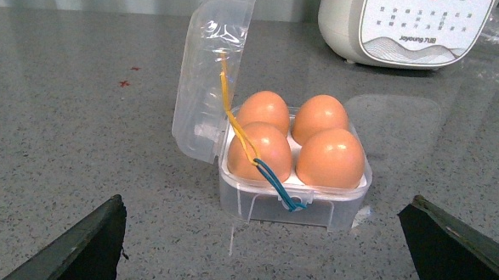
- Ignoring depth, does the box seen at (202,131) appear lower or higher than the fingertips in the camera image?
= higher
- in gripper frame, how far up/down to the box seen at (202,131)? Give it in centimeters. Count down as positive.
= 2.7
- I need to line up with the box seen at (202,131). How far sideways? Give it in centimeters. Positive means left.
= 2.6
